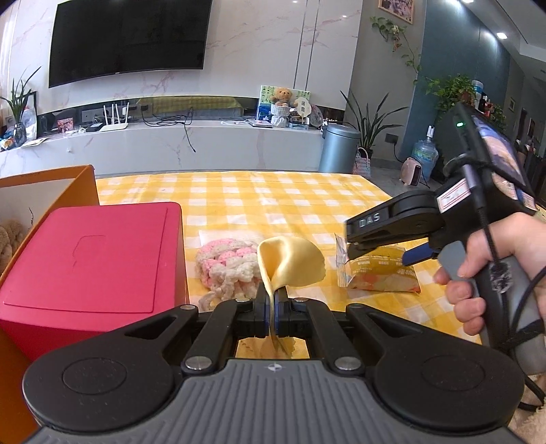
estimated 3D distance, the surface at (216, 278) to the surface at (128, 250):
11.9 centimeters.
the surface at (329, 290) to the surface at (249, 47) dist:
172.2 centimeters.
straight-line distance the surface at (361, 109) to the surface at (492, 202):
208.4 centimeters.
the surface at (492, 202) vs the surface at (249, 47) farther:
The surface at (249, 47).
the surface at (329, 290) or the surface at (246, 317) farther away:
The surface at (329, 290).
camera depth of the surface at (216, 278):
23.6 centimeters.
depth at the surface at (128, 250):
12.5 centimeters.
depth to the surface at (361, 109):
185.3 centimeters.
